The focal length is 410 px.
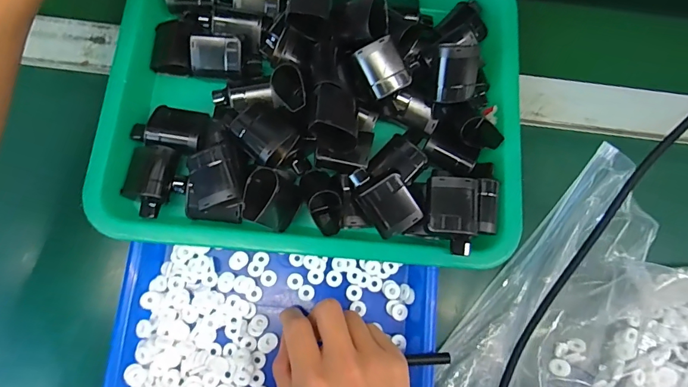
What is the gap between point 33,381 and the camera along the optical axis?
12.94 inches

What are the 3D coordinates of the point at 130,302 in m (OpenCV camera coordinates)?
(-0.168, 0.086, 0.321)

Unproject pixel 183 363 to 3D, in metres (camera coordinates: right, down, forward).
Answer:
(-0.128, 0.135, 0.324)

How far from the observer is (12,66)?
27.8 centimetres

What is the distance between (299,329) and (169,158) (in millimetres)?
164

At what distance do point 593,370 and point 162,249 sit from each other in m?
0.368

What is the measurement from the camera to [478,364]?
0.334m

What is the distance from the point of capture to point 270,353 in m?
0.332

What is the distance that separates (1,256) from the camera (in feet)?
1.137

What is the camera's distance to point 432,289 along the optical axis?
0.331 metres

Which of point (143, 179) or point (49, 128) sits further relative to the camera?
point (49, 128)

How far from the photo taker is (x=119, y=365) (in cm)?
31.0

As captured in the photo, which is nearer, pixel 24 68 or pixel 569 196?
pixel 569 196

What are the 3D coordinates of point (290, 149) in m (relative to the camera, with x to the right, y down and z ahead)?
(-0.042, -0.034, 0.318)

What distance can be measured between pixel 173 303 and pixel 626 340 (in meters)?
0.379

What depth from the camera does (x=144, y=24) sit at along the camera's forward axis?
0.343 metres

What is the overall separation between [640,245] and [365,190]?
0.687 ft

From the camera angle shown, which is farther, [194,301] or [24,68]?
[24,68]

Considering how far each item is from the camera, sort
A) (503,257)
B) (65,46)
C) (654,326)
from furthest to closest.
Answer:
(65,46)
(654,326)
(503,257)

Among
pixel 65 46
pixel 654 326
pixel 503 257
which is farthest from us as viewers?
pixel 65 46

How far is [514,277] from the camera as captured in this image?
35.1 cm

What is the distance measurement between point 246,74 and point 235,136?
0.066 meters
